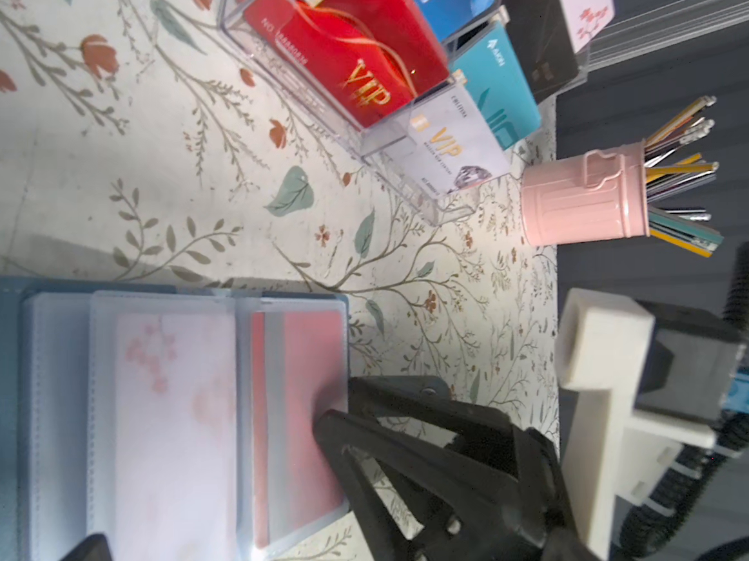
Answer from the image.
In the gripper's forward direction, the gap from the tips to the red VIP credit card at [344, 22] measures 151 millimeters.
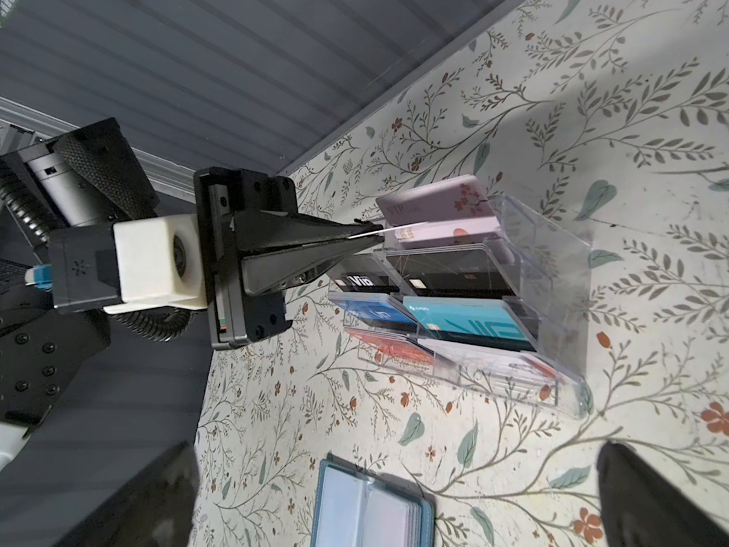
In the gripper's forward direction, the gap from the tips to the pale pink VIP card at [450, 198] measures 153 millimeters.
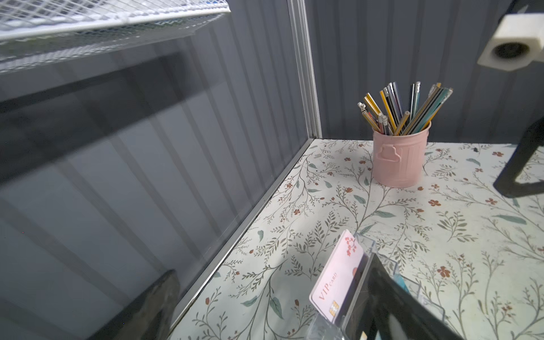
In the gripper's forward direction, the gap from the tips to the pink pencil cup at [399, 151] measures 268 millimeters.
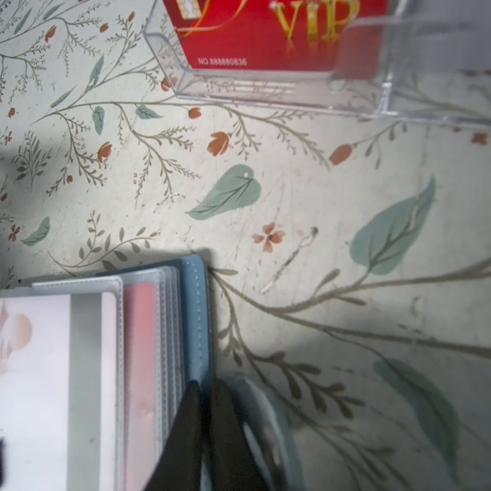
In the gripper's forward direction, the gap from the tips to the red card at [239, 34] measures 73 millimeters.
